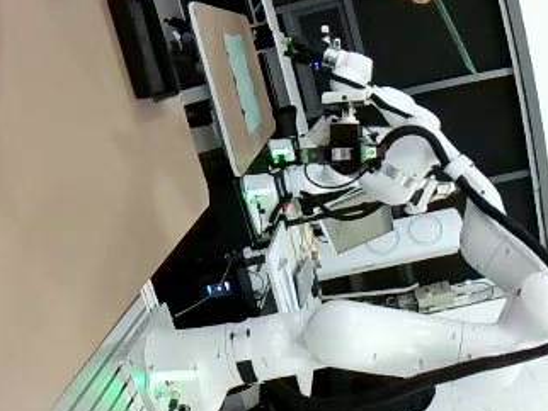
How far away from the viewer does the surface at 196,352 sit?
998 mm.
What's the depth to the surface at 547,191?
4710 mm.
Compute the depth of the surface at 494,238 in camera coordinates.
1042 mm.
